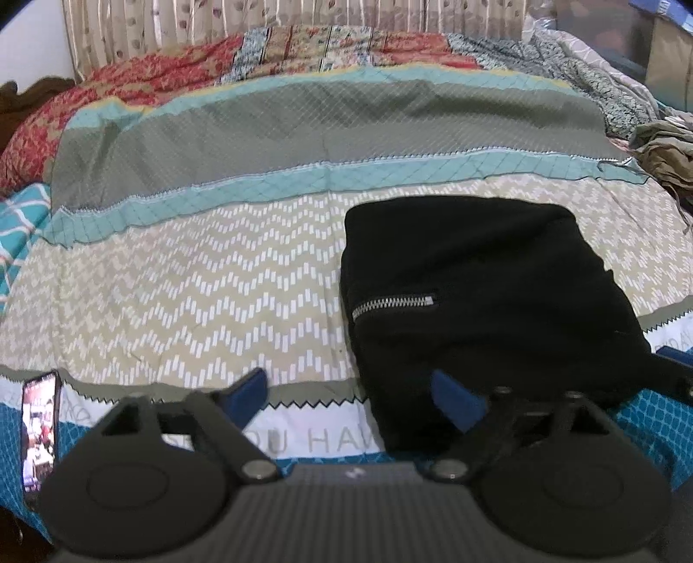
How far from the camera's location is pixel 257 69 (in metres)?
0.674

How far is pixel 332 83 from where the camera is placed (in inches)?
20.83

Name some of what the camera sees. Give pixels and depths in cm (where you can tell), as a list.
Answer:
- patterned bedspread (195, 295): 30.3 cm
- phone (39, 433)
- black pants (481, 303): 20.6 cm
- silver zipper (392, 303): 21.2 cm

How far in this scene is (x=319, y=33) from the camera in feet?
2.465

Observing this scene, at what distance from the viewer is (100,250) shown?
393 mm

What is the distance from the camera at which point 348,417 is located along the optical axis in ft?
0.722

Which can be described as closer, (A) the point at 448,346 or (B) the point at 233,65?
(A) the point at 448,346

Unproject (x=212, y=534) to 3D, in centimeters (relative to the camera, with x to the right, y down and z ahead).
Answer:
(-2.3, 3.8, 3.7)

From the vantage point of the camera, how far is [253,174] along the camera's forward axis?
47.7 cm

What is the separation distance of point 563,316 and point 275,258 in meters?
0.279

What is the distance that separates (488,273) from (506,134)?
466mm

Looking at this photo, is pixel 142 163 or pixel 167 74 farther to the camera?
pixel 167 74

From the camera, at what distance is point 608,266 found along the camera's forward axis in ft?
0.929

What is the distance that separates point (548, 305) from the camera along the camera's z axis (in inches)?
7.64

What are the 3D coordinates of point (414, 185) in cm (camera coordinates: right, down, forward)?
(8.3, -15.4, 42.2)

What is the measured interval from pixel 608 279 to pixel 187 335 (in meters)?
0.372

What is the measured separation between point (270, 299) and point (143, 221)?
1.015 ft

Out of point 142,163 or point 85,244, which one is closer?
point 85,244
